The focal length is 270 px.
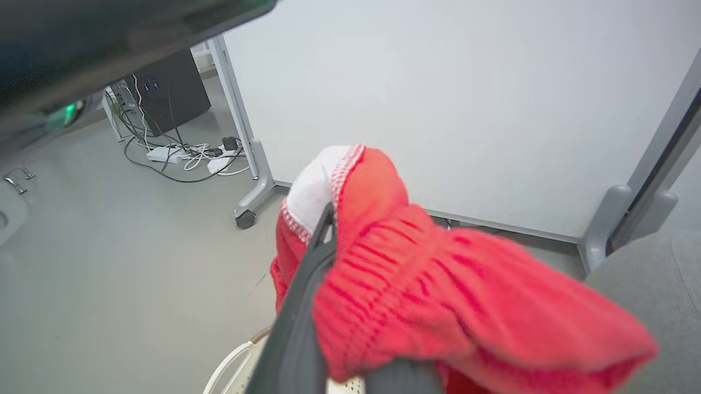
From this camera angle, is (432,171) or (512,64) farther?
(432,171)

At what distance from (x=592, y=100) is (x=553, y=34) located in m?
0.141

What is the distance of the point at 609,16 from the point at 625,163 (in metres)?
0.275

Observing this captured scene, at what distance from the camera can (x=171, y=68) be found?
1.660 metres

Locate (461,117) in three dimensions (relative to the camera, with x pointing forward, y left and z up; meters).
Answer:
(0.570, -0.246, 0.168)

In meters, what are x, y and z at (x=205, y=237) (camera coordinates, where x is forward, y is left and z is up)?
(0.856, 0.462, -0.136)

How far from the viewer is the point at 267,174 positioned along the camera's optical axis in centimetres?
93.3

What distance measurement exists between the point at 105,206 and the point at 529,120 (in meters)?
1.484

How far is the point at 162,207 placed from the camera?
1015mm

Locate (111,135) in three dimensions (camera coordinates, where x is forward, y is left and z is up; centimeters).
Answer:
(173.3, 158.6, 40.8)

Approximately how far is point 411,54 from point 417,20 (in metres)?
0.060

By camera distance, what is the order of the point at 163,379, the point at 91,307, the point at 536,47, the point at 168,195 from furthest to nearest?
the point at 168,195 → the point at 91,307 → the point at 163,379 → the point at 536,47

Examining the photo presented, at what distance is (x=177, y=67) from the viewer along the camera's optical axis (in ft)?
5.585

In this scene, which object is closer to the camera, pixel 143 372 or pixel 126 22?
pixel 126 22

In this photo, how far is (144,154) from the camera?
141.8 cm

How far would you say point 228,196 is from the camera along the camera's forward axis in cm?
103.2

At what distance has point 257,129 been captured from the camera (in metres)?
0.841

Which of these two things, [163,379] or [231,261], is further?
[231,261]

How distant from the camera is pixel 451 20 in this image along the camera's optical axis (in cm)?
47.6

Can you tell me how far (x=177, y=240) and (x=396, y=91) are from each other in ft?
2.672

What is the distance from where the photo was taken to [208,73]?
249.7cm

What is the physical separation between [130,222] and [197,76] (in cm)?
133.8

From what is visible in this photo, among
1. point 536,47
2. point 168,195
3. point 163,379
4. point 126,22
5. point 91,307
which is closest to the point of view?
point 126,22
